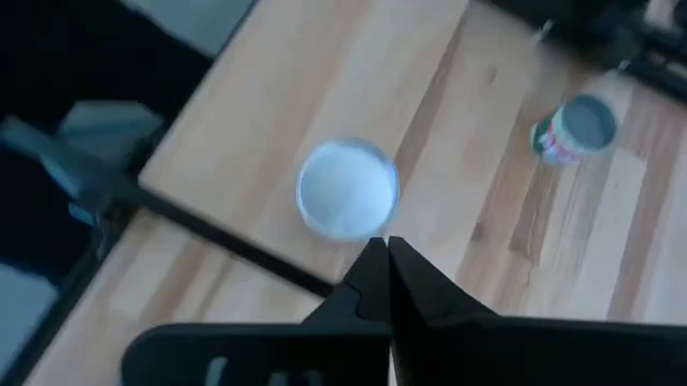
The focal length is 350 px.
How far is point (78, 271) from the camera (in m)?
0.317
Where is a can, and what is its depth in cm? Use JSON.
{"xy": [573, 134], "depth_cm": 35.3}
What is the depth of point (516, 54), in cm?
43.0
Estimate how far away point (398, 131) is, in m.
0.339
